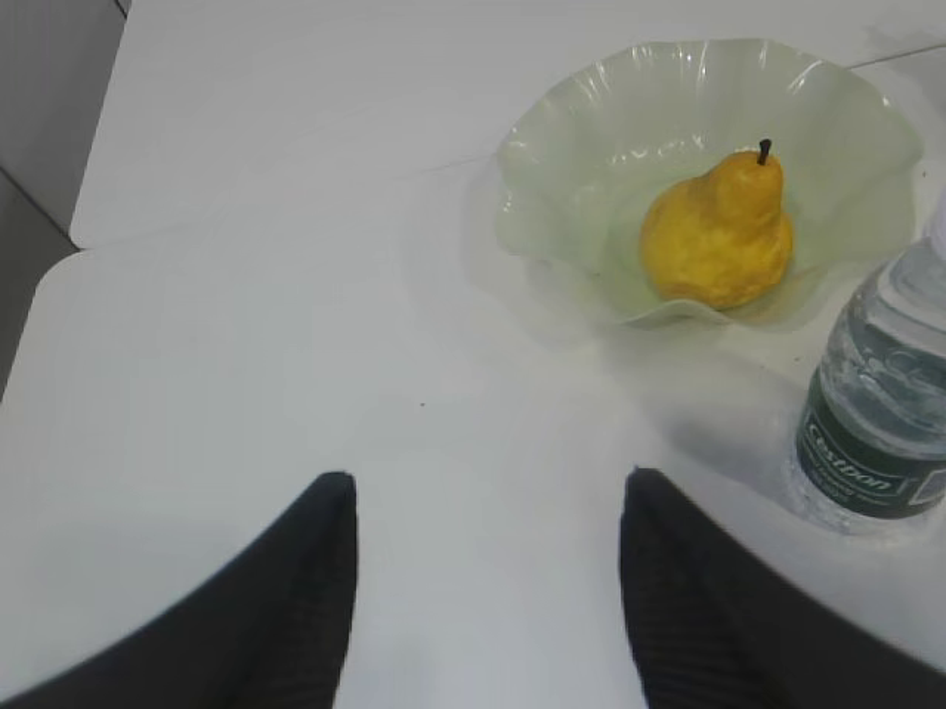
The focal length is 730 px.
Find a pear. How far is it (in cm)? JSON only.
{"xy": [719, 238], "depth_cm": 34.7}
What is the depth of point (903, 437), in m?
0.239
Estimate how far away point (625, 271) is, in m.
0.419
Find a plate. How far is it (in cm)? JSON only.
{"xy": [549, 161], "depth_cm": 43.9}
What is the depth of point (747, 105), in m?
0.446
